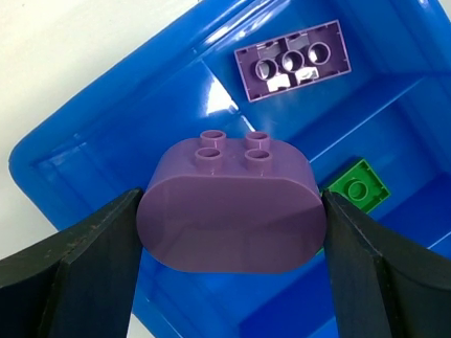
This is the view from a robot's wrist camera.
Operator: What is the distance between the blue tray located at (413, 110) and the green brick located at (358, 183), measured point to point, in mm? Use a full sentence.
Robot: distance from the blue tray located at (413, 110) to the green brick located at (358, 183) is roughly 58 millimeters
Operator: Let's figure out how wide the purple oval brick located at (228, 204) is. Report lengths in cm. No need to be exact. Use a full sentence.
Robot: The estimated width of the purple oval brick located at (228, 204) is 6 centimeters.
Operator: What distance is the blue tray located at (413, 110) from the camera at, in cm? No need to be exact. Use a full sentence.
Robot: The blue tray located at (413, 110) sits 26 centimeters from the camera.
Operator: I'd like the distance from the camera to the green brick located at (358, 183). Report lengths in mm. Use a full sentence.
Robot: The camera is separated from the green brick located at (358, 183) by 268 millimeters.
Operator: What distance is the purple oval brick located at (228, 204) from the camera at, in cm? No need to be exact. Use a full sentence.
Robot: In this image, the depth of the purple oval brick located at (228, 204) is roughly 13 centimeters.
